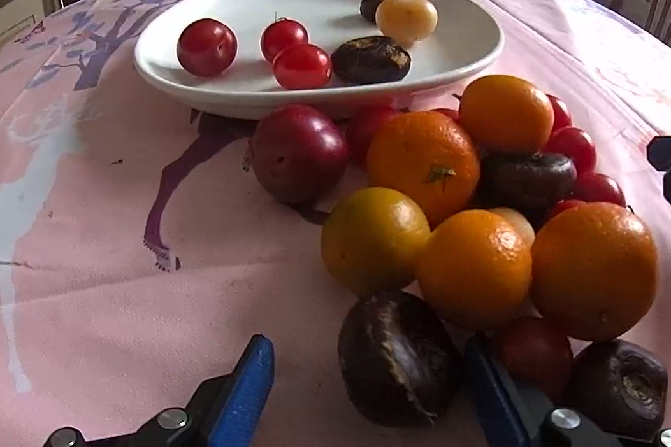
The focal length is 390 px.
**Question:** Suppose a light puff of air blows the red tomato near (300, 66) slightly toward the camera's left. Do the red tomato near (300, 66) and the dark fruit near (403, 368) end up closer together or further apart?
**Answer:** further apart

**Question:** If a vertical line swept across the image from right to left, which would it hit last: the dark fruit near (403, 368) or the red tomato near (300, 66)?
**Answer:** the red tomato

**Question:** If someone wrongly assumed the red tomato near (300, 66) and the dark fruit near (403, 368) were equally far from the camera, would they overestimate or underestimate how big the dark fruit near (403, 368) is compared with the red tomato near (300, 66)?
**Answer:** overestimate

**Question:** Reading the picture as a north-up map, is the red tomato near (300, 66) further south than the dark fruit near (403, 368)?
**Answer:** no

